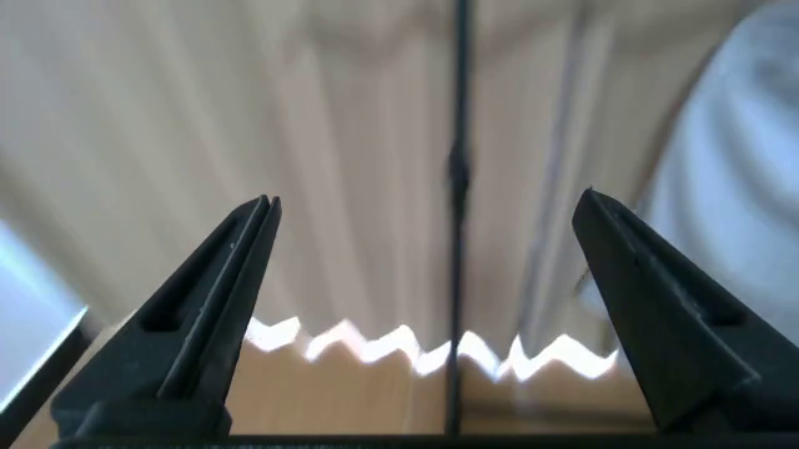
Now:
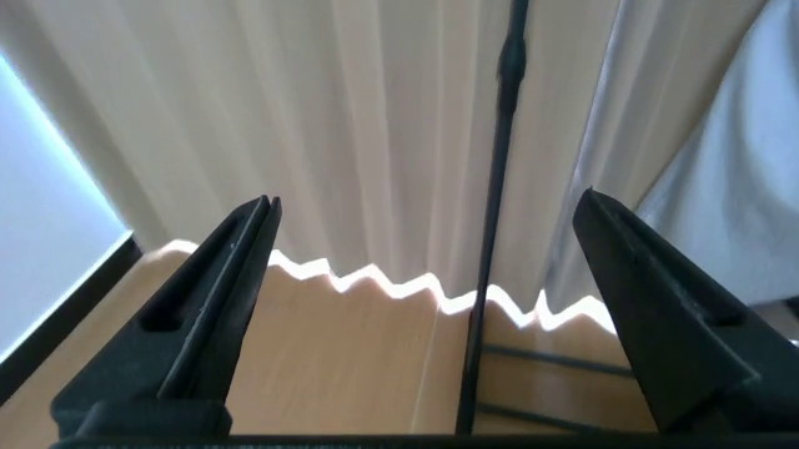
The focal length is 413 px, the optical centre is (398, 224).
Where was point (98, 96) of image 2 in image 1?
[37, 179]
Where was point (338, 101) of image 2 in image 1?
[293, 175]
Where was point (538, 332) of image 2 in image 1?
[514, 384]
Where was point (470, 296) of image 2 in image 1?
[444, 349]
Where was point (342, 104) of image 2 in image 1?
[297, 177]
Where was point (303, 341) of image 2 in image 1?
[277, 412]
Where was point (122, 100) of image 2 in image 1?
[65, 182]
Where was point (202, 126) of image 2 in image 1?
[154, 204]
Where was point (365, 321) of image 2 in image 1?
[340, 384]
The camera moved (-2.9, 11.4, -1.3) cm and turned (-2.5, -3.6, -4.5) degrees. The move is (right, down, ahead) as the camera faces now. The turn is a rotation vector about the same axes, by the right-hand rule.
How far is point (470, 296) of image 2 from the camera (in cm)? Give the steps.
Match in image 1: (444, 349)
Lens distortion: small
Without the rotation = (444, 349) rotated by (2.5, 3.6, 4.5) degrees = (460, 335)
Parallax in y = 335 - 296 = 39 px
Pixels from centre = 335 - 224 = 111 px
Depth = (focal length × move down - pixels from centre × move ahead) / parallax = (413 × 11.4 - 111 × (-1.3)) / 39 = (4708.2 - (-144.3)) / 39 = 4852.5 / 39 = 124.4 cm
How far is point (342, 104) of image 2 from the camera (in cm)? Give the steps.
Match in image 1: (297, 177)
Lens distortion: small
Without the rotation = (297, 177) rotated by (2.5, 3.6, 4.5) degrees = (328, 153)
Parallax in y = 153 - 104 = 49 px
Pixels from centre = 153 - 224 = -71 px
Depth = (focal length × move down - pixels from centre × move ahead) / parallax = (413 × 11.4 - (-71) × (-1.3)) / 49 = (4708.2 - 92.3) / 49 = 4615.9 / 49 = 94.2 cm
